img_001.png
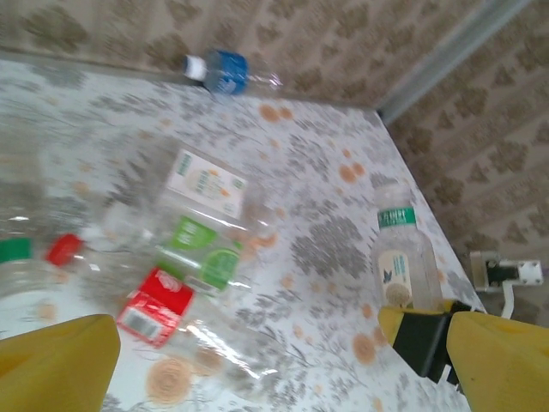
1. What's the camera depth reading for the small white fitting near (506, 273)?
28.5 cm
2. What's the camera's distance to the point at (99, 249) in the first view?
34.0 cm
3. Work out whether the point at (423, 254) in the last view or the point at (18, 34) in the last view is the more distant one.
the point at (18, 34) in the last view
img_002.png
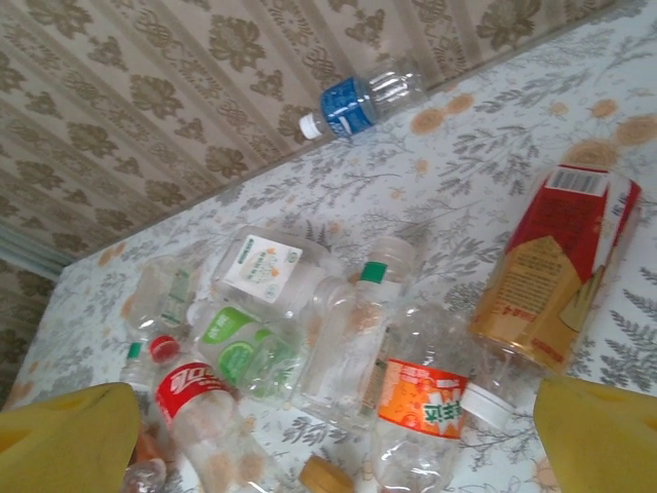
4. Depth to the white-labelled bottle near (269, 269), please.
40.6 cm
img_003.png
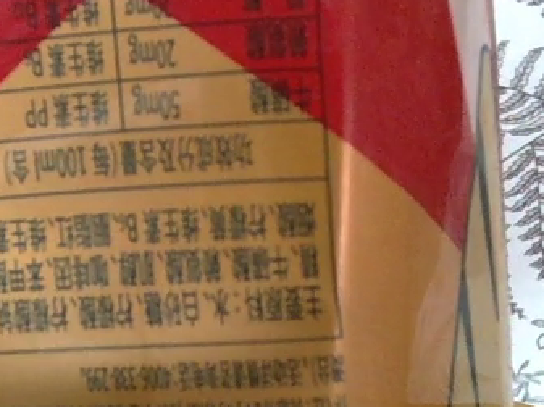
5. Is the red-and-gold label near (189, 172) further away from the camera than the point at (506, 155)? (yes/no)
no
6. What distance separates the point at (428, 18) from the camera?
5.8 cm
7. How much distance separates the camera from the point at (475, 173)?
6.1 cm
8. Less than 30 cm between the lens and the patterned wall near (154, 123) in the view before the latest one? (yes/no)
no
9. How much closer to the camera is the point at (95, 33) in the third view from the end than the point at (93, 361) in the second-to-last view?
15.2 cm
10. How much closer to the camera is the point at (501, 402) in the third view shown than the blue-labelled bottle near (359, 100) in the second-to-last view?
40.5 cm
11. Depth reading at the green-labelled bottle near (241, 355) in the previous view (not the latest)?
36.0 cm
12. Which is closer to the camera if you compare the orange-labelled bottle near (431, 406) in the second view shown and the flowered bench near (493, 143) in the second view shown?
the orange-labelled bottle
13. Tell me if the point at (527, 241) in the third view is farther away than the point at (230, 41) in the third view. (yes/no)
yes
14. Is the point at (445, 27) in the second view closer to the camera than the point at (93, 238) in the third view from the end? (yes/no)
no
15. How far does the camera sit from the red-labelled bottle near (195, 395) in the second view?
36.5 cm
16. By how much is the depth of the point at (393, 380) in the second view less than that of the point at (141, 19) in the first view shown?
16.0 cm
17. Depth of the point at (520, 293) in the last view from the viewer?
16.9 cm
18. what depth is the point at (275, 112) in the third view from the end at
60.1 cm
